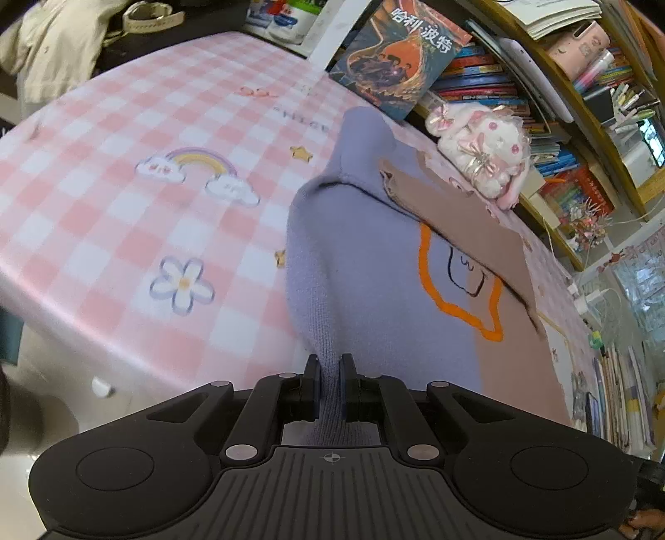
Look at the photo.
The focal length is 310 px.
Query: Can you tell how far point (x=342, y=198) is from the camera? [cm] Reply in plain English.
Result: Relative to the camera, point (x=342, y=198) sits at a depth of 27.3 centimetres.
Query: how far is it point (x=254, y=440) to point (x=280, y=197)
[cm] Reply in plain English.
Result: The straight-line distance between point (x=254, y=440) and point (x=280, y=197) is 22.0 centimetres.
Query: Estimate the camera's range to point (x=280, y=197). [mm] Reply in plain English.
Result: The distance from the camera to point (x=280, y=197) is 252 millimetres.
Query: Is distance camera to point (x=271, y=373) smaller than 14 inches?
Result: yes
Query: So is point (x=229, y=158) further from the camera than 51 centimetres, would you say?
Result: no
